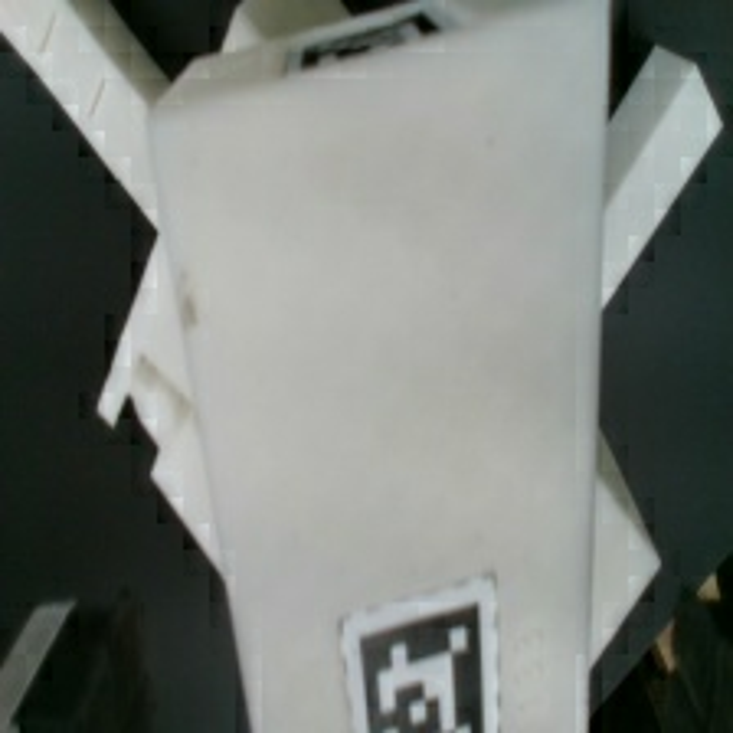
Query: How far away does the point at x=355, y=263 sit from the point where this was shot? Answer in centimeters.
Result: 6.8 centimetres
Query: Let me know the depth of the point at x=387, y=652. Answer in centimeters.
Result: 8.7 centimetres
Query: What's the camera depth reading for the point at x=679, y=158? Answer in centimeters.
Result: 21.1 centimetres
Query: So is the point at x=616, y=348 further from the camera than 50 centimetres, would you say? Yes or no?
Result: No
